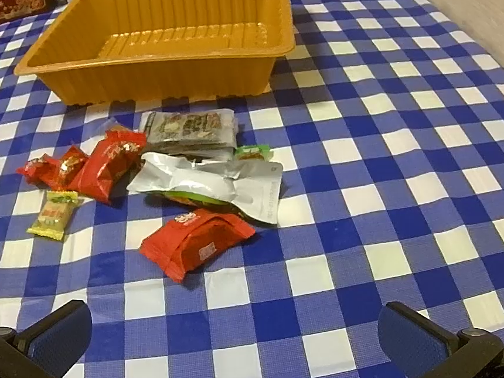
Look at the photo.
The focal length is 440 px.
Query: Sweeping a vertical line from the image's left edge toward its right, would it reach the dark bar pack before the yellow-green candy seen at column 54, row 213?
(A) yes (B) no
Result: B
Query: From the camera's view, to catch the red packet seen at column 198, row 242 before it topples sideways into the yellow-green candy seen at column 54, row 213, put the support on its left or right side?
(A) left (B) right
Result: A
